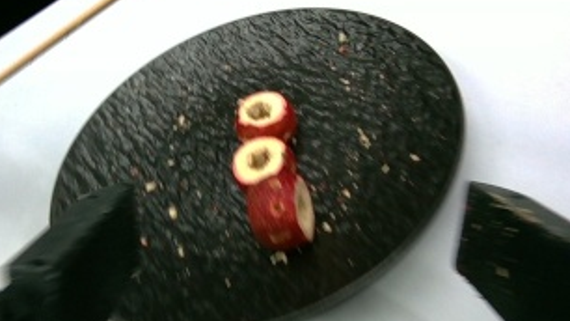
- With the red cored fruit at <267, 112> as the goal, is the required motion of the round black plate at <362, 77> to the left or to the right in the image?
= left
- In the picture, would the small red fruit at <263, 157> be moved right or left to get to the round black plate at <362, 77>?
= right
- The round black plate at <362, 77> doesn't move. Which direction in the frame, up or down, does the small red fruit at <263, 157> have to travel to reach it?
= up
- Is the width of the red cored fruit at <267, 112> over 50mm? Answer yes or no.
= No.
